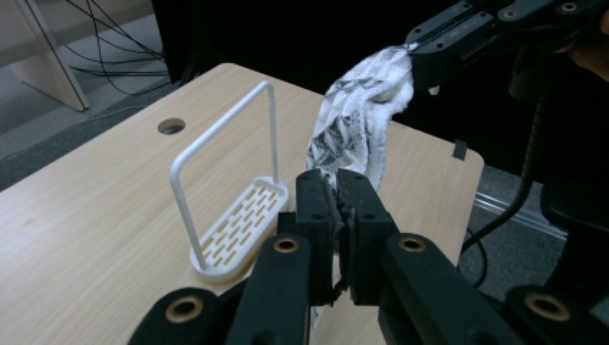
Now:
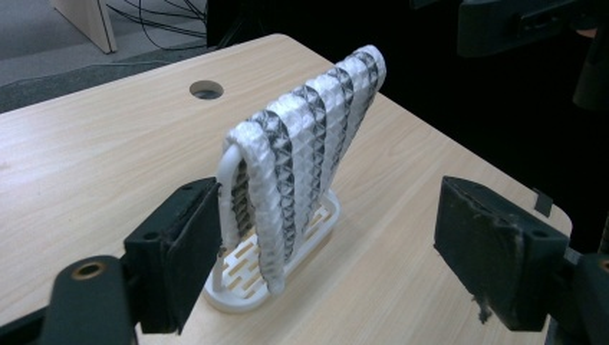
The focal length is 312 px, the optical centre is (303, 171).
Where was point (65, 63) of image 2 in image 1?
[45, 130]
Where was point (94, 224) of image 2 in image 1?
[106, 247]
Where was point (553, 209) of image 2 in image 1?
[468, 152]
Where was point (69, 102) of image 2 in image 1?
[64, 163]
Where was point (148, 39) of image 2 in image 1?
[116, 89]
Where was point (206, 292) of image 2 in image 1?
[197, 271]
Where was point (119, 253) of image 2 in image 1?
[130, 262]
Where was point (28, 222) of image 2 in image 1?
[57, 256]
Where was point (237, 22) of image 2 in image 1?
[193, 54]
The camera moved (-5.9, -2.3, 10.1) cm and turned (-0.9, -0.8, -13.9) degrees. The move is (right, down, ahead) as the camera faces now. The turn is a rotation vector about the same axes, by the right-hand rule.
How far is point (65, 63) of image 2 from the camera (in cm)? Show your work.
Match in image 1: (45, 130)
Lens distortion: small
Corrected for the turn = (45, 130) rotated by (0.9, 0.8, 13.9) degrees = (69, 66)
Shift in x = 69 - 65 = 4 px, too small to triangulate
Estimated depth ≈ 136.6 cm
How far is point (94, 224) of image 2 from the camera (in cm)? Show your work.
Match in image 1: (106, 247)
Lens distortion: small
Corrected for the turn = (106, 247) rotated by (0.9, 0.8, 13.9) degrees = (101, 193)
Shift in y = 193 - 224 = -31 px
Pixels from centre = 193 - 171 = 22 px
Depth = (focal length * move down - pixels from centre * move ahead) / shift = (312 * (-2.3) - 22 * 10.1) / (-31) = (-717.6 - 222.2) / (-31) = -939.8 / (-31) = 30.3 cm
